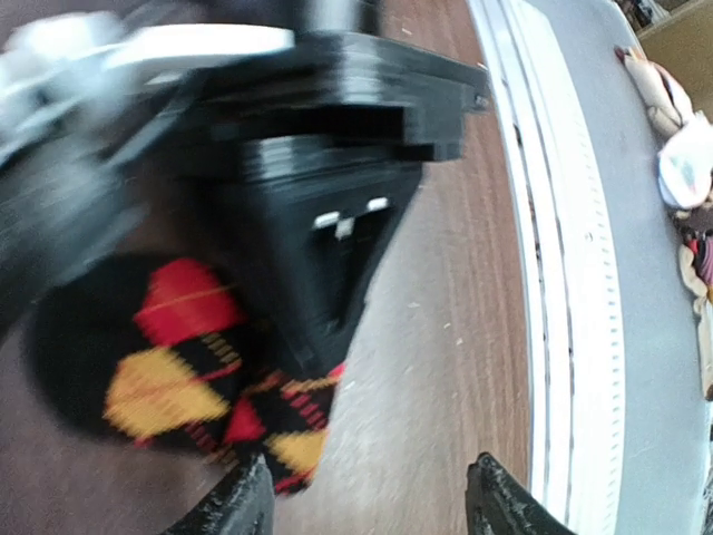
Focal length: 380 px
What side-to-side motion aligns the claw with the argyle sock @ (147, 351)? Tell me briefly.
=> Measured left/right from the fingertips, the argyle sock @ (147, 351) sits 8.2 centimetres to the left.
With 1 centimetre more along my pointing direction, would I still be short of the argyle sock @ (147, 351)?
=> yes
